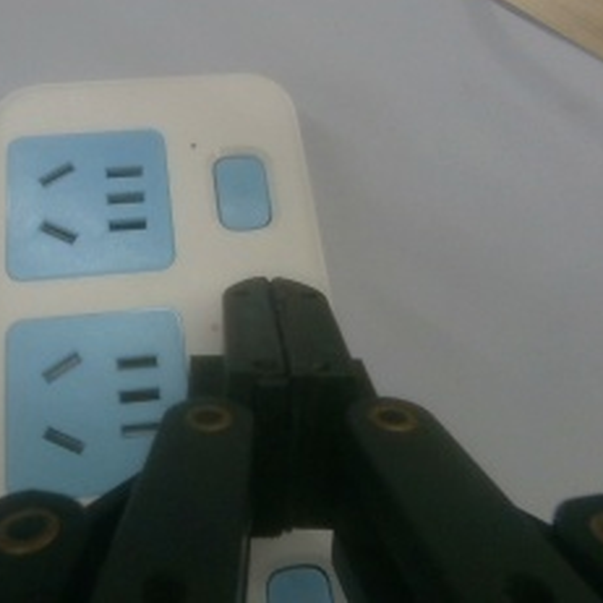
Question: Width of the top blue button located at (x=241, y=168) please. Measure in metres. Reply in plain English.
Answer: A grasp on the top blue button located at (x=241, y=168) requires a jaw opening of about 0.01 m.

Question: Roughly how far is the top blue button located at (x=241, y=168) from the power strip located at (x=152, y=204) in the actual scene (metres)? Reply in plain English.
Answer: The straight-line distance between the top blue button located at (x=241, y=168) and the power strip located at (x=152, y=204) is 0.02 m.

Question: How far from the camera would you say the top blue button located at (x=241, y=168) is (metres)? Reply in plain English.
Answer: Along the camera's viewing axis, the top blue button located at (x=241, y=168) is 0.13 m out.

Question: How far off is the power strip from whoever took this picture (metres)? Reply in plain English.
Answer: From where the picture was taken, the power strip is about 0.12 m away.

